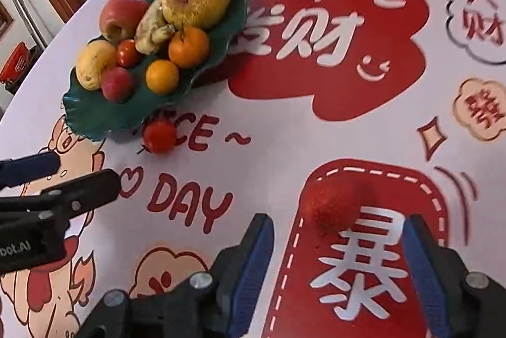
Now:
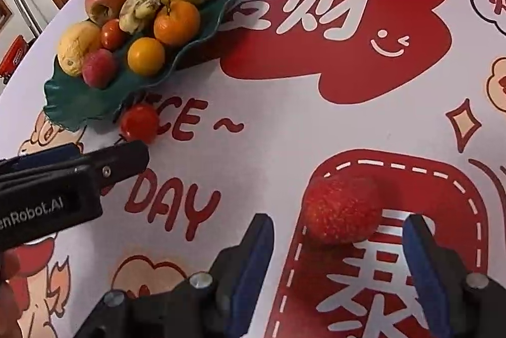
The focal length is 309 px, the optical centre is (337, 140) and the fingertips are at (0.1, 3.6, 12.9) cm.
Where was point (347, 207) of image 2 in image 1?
[334, 204]
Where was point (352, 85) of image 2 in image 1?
[340, 105]
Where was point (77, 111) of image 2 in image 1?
[98, 123]
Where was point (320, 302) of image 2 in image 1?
[313, 279]
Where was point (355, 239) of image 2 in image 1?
[340, 229]
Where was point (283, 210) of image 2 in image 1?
[282, 210]
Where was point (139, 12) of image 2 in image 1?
[156, 38]
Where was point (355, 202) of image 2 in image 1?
[341, 200]
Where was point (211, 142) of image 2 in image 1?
[222, 152]
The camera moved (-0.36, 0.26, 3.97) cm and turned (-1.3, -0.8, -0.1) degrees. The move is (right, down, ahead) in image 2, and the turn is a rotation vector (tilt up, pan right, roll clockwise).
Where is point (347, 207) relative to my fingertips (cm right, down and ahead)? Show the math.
Match in image 1: (334, 204)
Lens distortion: too large to triangulate
Depth ≈ 11.8 cm
Right of the camera = (x - centre x) * depth / focal length = (347 - 337) * 11.8 / 309 = 0.4 cm
Down from the camera = (y - centre y) * depth / focal length = (207 - 140) * 11.8 / 309 = 2.6 cm
Offset = (right, down, depth) - fingertips = (0.4, 2.6, 11.8) - (0.1, 3.6, 12.9) = (0.3, -1.0, -1.1) cm
Between the fingers? maybe
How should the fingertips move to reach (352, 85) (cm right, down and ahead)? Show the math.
Match in image 1: (340, 105)
Lens distortion: small
Corrected for the turn = (340, 105) rotated by (1.3, 0.8, 0.1) degrees = (344, 98)
Shift in y = 98 - 85 = 13 px
Pixels from centre = 98 - 140 = -42 px
Depth = (focal length * move down - pixels from centre * move ahead) / shift = (309 * 0.26 - (-42) * 3.97) / 13 = (80.34 - (-166.74)) / 13 = 247.08 / 13 = 19.0 cm
Right of the camera = (x - centre x) * depth / focal length = (352 - 337) * 19.0 / 309 = 0.9 cm
Down from the camera = (y - centre y) * depth / focal length = (85 - 140) * 19.0 / 309 = -3.4 cm
Offset = (right, down, depth) - fingertips = (0.9, -3.4, 19.0) - (0.1, 3.6, 12.9) = (0.8, -7.0, 6.1) cm
Between the fingers? no
